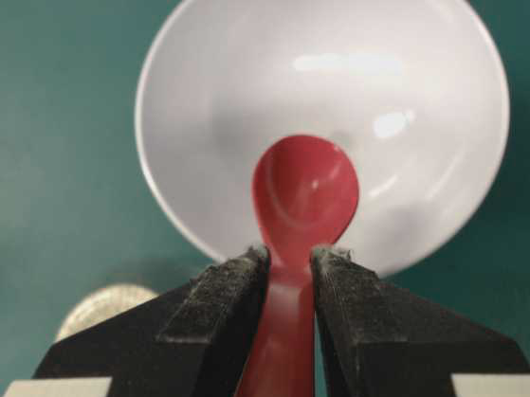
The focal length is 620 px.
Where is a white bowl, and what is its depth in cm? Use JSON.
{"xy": [394, 80], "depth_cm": 29.8}
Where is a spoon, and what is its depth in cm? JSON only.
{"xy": [275, 388], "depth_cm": 11.9}
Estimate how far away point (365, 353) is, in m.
0.08
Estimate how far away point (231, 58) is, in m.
0.29
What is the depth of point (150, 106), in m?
0.26
